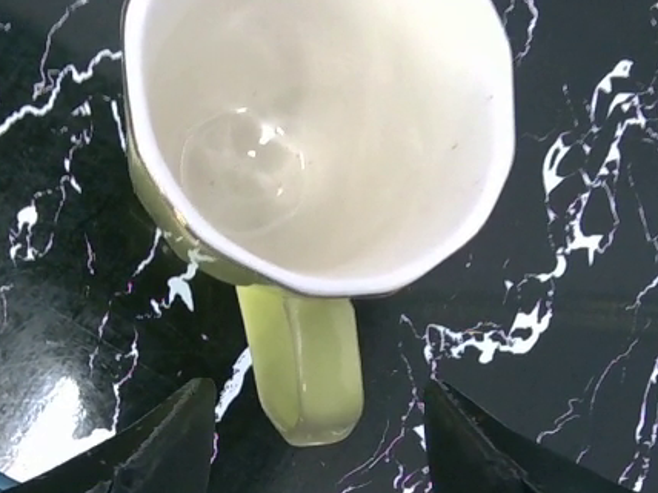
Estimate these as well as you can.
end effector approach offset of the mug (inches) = 3
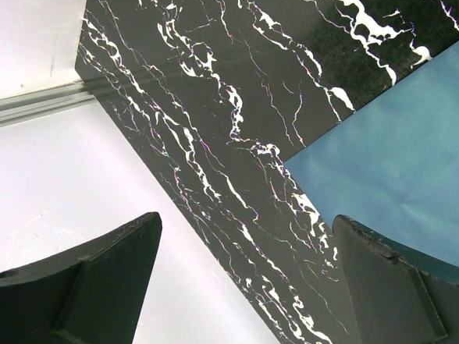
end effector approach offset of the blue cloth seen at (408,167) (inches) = 4
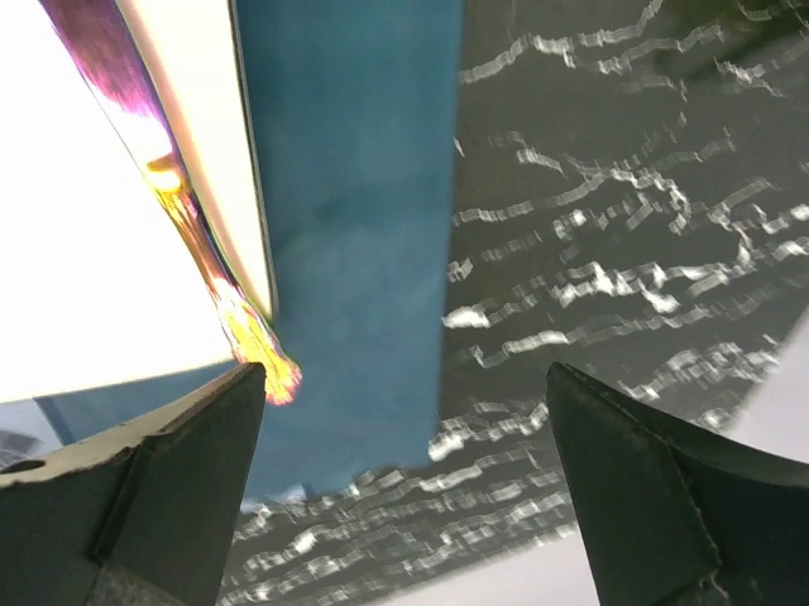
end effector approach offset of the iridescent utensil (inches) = 3
